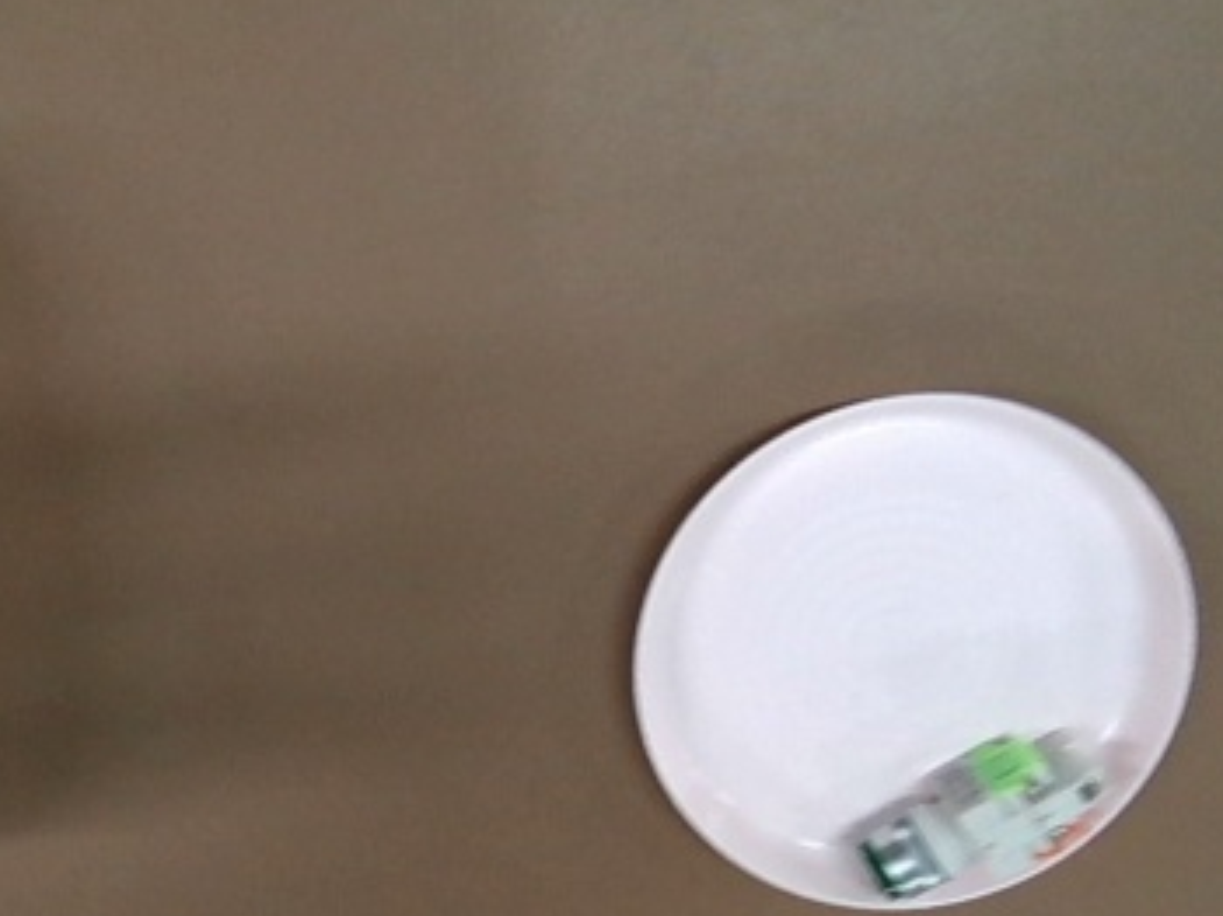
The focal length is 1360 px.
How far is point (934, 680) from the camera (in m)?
0.47
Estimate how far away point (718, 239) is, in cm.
43.6
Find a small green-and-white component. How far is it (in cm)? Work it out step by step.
Pixel: (983, 812)
Edges: (877, 888), (1087, 756)
Size in the image = √((1087 - 877)² + (888 - 756)²) = 248 px
Real size ≈ 8.6 cm
Distance from the camera = focal length × real size / size in the image = 1360 × 8.6 / 248 = 47.2 cm
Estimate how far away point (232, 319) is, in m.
0.46
